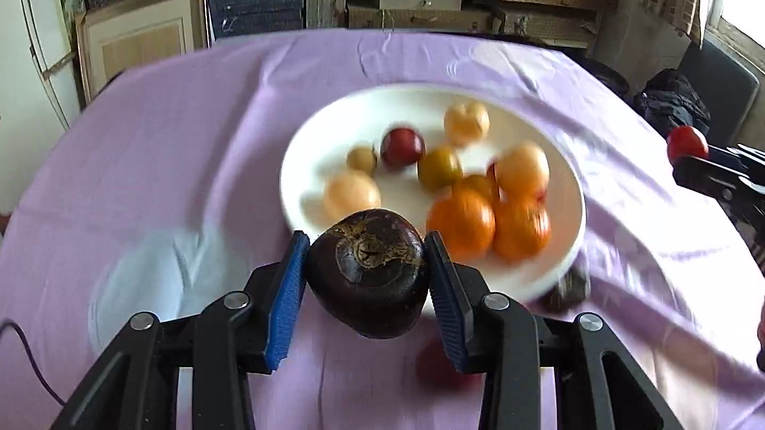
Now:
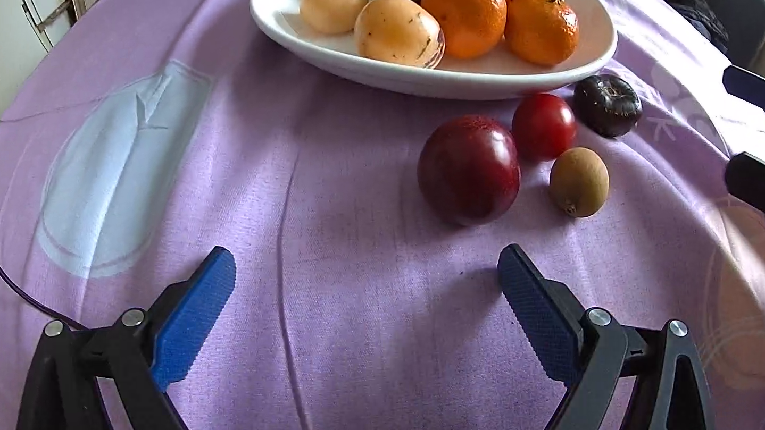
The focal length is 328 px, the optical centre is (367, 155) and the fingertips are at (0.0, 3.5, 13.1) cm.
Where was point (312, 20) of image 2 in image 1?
[332, 213]
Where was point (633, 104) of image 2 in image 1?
[584, 290]
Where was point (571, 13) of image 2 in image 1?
[545, 216]
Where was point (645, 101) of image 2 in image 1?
[598, 278]
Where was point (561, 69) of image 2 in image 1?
[532, 274]
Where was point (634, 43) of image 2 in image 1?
[603, 205]
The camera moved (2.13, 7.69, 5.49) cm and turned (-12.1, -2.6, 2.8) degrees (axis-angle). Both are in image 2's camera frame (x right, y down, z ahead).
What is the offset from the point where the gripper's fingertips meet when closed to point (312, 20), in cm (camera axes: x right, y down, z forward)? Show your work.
Match in image 1: (332, 213)
Lens distortion: too large to triangulate
Depth by eye ≈ 18.8 cm
Right of the camera ≈ -3.4 cm
Down from the camera ≈ -8.4 cm
From the fingertips = (right, down, depth) - fingertips = (-3.4, -8.4, 18.8) - (0.0, 3.5, 13.1) = (-3.4, -11.9, 5.7) cm
Between the fingers? no
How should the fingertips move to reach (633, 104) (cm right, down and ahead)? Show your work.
Match in image 1: (584, 290)
Lens distortion: too large to triangulate
Depth by eye ≈ 13.6 cm
Right of the camera ≈ 14.8 cm
Down from the camera ≈ -2.9 cm
From the fingertips = (right, down, depth) - fingertips = (14.8, -2.9, 13.6) - (0.0, 3.5, 13.1) = (14.8, -6.4, 0.5) cm
Between the fingers? no
